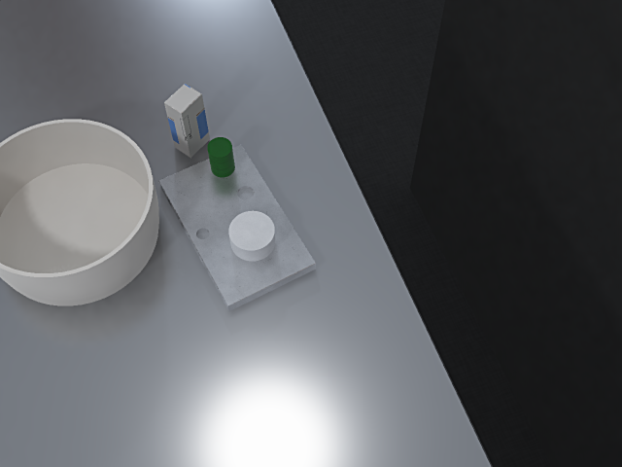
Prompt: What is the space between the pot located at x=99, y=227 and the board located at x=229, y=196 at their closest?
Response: 0.013 meters

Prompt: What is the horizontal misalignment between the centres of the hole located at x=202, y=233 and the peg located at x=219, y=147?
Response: 0.091 meters

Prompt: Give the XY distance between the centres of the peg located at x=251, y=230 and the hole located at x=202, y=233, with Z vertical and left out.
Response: 0.057 meters

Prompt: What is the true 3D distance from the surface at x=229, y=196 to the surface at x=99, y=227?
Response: 0.150 meters

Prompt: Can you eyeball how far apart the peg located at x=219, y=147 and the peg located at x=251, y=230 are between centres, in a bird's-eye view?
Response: 0.106 meters

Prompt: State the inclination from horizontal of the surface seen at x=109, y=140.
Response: 89 deg

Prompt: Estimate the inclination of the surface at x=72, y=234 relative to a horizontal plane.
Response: 0 deg

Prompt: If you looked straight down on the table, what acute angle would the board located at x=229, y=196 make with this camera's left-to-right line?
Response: 61 deg

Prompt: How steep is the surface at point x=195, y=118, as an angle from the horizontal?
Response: 90 deg

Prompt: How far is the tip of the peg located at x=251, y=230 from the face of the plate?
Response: 0.024 meters

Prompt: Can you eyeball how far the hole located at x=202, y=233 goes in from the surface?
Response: 0.006 meters

